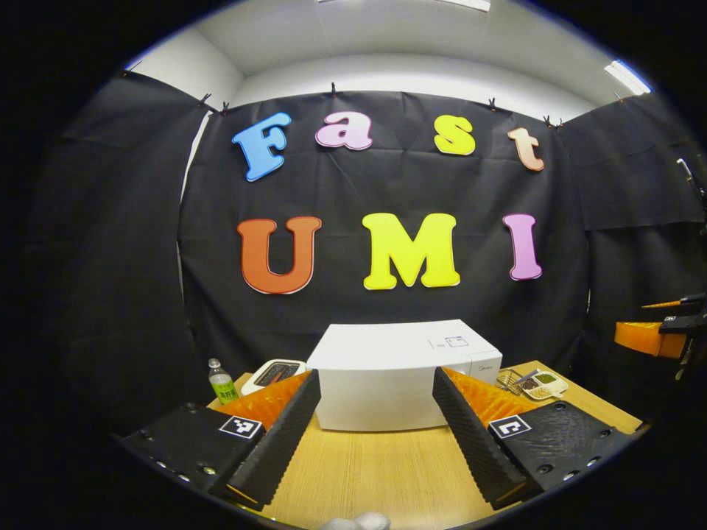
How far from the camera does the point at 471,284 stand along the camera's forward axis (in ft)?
2.45

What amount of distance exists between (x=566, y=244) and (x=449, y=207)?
1.863 ft

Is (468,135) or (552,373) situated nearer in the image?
(552,373)

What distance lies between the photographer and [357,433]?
0.41 m

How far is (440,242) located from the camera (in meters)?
0.76

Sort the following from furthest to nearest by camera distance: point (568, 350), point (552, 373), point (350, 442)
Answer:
1. point (568, 350)
2. point (552, 373)
3. point (350, 442)

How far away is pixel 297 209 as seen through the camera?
77.1 cm

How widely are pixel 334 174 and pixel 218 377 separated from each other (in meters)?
0.78

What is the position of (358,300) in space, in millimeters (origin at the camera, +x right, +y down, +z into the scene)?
(14, 133, 767)

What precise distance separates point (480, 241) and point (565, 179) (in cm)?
62.6

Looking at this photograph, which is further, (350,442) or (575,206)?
(575,206)

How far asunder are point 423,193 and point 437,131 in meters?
0.33

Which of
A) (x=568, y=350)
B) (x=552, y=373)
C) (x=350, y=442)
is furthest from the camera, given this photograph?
(x=568, y=350)

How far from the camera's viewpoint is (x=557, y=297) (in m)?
0.69

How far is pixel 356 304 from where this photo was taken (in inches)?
30.15

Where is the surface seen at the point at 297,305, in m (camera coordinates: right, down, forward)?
(-0.186, 0.152, 0.754)

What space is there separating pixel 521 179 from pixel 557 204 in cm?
21.6

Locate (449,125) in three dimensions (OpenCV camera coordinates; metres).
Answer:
(0.374, -0.664, 0.754)

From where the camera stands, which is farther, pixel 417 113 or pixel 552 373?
pixel 417 113

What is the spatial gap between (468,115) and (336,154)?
0.63m

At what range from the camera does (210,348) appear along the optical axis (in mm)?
722

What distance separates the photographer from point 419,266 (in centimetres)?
76.6

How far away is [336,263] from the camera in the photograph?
769 millimetres
